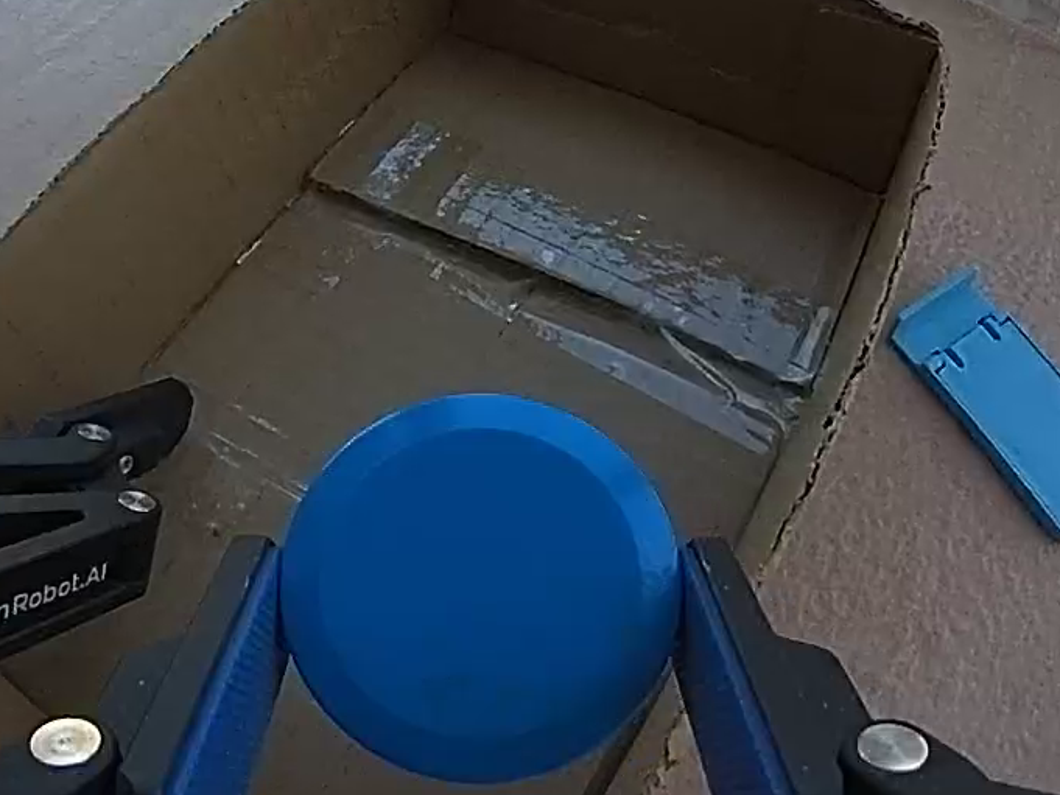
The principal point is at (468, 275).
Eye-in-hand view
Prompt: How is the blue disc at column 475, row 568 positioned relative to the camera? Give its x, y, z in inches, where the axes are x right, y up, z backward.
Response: [0.0, -1.2, -4.3]

